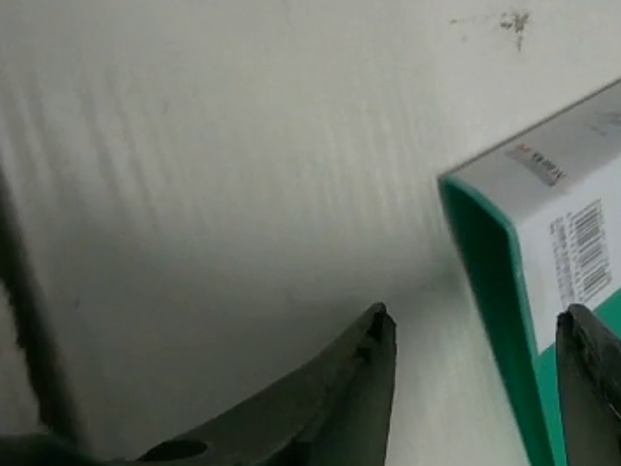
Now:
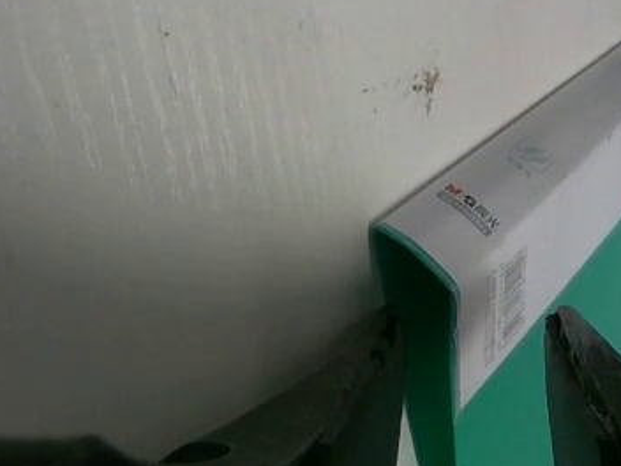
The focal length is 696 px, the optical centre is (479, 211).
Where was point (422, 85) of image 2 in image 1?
[511, 24]
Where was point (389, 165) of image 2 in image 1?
[479, 88]
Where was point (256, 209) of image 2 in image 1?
[355, 106]
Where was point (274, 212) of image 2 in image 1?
[371, 112]
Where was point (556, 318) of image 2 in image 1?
on the gripper
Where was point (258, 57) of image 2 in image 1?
out of view
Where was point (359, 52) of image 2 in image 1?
out of view
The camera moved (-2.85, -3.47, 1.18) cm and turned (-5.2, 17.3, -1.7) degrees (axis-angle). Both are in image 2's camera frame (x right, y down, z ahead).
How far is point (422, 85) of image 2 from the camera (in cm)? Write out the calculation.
In image 1: (511, 24)
Lens distortion: small
With the camera's turn undone = (511, 24) rotated by (5.2, -17.3, 1.7) degrees = (301, -55)
Shift in y = -55 - 85 = -140 px
Pixels from centre = -55 - 211 = -266 px
Depth = (focal length * move down - pixels from centre * move ahead) / shift = (696 * (-3.47) - (-266) * 1.18) / (-140) = (-2415.12 - (-313.88)) / (-140) = -2101.24 / (-140) = 15.0 cm
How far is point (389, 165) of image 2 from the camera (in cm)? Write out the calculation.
In image 1: (479, 88)
Lens distortion: small
With the camera's turn undone = (479, 88) rotated by (5.2, -17.3, 1.7) degrees = (265, 10)
Shift in y = 10 - 165 = -155 px
Pixels from centre = 10 - 211 = -201 px
Depth = (focal length * move down - pixels from centre * move ahead) / shift = (696 * (-3.47) - (-201) * 1.18) / (-155) = (-2415.12 - (-237.18)) / (-155) = -2177.94 / (-155) = 14.1 cm
